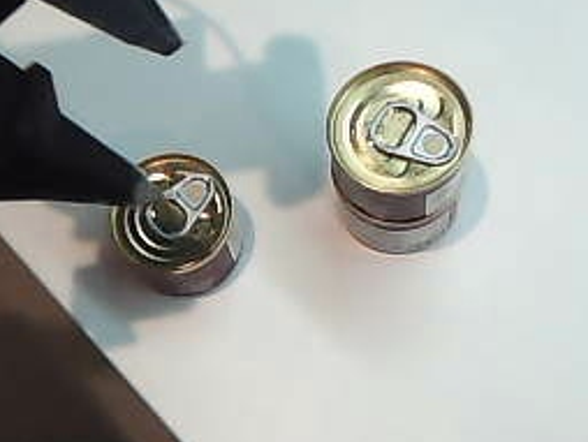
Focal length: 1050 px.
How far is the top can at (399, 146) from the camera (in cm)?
39.9
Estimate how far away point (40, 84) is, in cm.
33.7
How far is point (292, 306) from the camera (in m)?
0.456
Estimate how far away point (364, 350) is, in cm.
44.4
